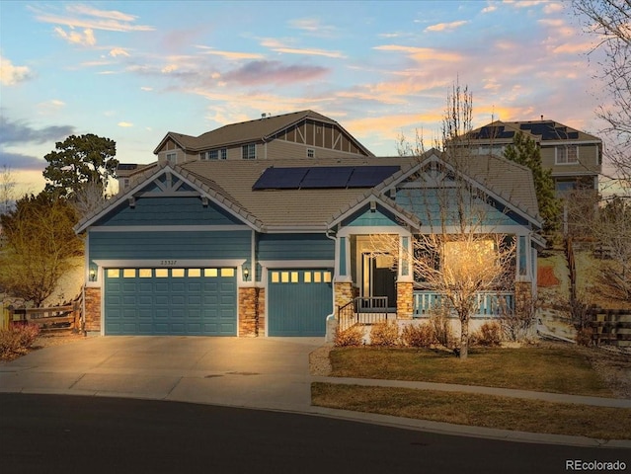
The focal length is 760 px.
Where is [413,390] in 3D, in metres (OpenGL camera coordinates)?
(2.20, -3.46, -17.19)

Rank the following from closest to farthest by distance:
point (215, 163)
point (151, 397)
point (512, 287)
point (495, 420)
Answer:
point (495, 420), point (151, 397), point (512, 287), point (215, 163)

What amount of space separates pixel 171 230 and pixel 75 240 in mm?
11196

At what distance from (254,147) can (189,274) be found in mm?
33692

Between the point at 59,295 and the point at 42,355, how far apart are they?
53.8 ft

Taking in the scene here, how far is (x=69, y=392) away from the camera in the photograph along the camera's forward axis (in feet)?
57.7

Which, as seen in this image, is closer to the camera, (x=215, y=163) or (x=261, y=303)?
(x=261, y=303)

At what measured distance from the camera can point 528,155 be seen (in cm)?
4476

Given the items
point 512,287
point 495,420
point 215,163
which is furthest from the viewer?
point 215,163

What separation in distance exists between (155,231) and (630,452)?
19.5m

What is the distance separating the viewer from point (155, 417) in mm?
14482

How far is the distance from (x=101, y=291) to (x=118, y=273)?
3.04ft

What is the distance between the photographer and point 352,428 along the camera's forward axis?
1371 centimetres

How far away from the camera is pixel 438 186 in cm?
2542

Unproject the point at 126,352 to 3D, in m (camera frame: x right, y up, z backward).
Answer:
(-5.85, -3.57, -23.67)

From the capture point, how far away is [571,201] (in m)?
43.1

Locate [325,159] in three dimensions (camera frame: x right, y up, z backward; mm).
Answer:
(438, 3438, -33875)

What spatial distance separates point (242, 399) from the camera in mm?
16608

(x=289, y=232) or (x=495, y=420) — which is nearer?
(x=495, y=420)

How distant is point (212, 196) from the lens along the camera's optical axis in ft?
89.0

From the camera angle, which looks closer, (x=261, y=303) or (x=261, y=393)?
(x=261, y=393)

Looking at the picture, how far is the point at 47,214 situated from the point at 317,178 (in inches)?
560

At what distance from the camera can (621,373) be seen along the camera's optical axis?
18833mm
